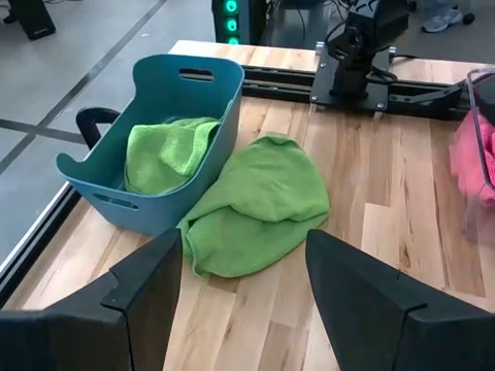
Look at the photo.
### What lateral correction lines the TCP up with the green towel at pixel x=251, y=220?
31 millimeters right.

### How much approach distance remains between the fingertips and the green towel at pixel x=251, y=220?
Roughly 288 millimeters.

